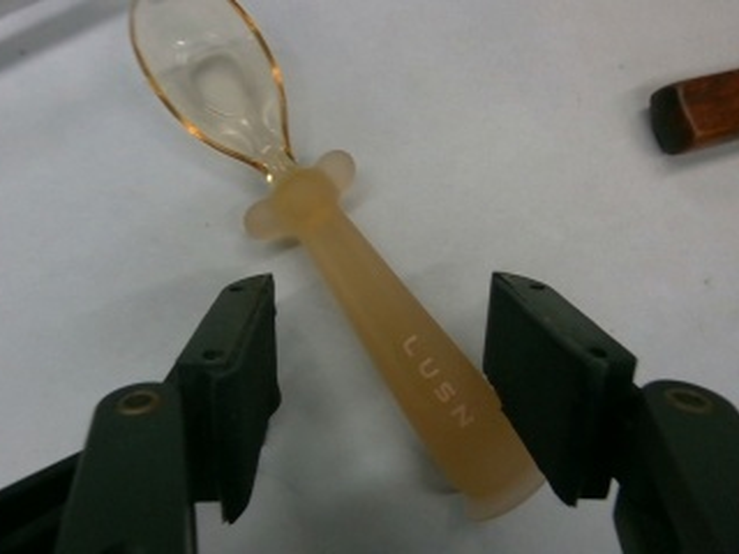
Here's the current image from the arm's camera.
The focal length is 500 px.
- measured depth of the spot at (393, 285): 4.2 in
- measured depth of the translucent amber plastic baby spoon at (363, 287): 4.1 in
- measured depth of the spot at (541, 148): 4.9 in
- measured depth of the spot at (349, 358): 4.4 in
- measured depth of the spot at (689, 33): 5.2 in
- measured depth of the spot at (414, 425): 4.0 in
